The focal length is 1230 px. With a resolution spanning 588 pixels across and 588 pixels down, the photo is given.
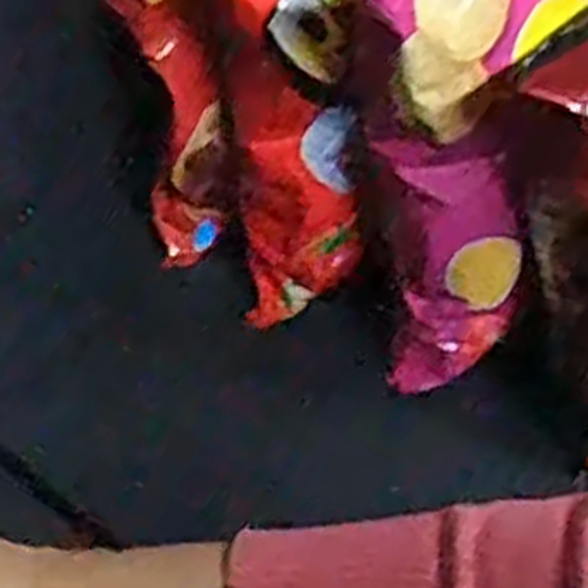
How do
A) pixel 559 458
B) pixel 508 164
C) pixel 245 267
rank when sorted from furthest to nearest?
pixel 245 267 > pixel 559 458 > pixel 508 164

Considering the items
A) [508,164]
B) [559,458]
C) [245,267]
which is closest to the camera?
[508,164]

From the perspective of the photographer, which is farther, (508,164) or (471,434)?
(471,434)

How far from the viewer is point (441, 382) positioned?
22.57 inches

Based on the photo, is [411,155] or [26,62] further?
[26,62]

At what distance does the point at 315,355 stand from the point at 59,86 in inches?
7.07

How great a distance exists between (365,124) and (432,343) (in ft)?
0.349

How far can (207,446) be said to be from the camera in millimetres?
634

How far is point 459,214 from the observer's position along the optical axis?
0.530 meters

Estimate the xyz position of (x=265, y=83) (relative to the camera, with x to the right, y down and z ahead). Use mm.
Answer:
(-13, -93, 560)

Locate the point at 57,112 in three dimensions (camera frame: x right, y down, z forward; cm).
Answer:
(-11.6, -8.9, 61.0)

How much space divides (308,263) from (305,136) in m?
0.066

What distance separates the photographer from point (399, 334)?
57.8 cm

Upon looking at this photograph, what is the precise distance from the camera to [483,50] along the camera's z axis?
50.4 centimetres

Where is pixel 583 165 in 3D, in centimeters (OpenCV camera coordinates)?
(10.9, -4.8, 48.2)

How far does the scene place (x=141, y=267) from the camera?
64.9cm

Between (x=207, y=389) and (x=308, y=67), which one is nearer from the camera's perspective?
(x=308, y=67)

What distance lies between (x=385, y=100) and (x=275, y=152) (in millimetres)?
81

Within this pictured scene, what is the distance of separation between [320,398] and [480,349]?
3.55 inches

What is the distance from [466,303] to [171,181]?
0.164m

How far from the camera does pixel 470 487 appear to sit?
57.6 cm

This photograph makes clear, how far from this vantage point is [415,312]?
0.568 metres

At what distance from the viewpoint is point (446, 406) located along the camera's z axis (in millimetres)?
575
